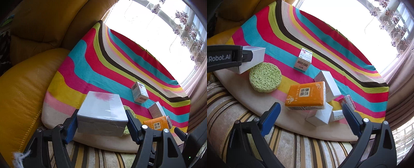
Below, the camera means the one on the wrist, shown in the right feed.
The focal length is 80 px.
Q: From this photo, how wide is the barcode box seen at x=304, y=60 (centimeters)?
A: roughly 3.9 cm
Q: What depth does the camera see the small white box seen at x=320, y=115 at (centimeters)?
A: roughly 13.4 cm
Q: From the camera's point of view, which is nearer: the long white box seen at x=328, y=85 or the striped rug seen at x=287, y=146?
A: the striped rug
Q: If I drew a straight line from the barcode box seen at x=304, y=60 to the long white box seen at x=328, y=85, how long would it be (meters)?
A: roughly 0.093 m
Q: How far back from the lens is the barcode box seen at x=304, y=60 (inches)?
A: roughly 8.3 in
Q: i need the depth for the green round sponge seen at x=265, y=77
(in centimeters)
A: roughly 14.6 cm
